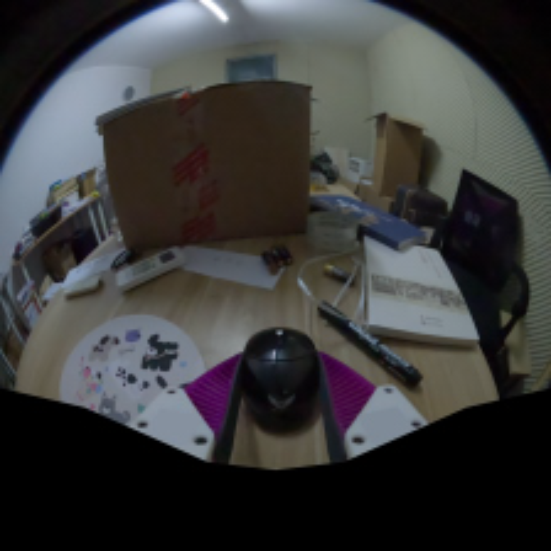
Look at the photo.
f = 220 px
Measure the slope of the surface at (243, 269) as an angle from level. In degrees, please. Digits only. 1
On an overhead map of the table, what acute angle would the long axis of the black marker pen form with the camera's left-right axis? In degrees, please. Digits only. 54
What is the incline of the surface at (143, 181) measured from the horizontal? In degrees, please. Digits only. 89
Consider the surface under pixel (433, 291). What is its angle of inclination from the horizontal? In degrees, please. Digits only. 1
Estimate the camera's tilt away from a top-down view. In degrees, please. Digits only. 55
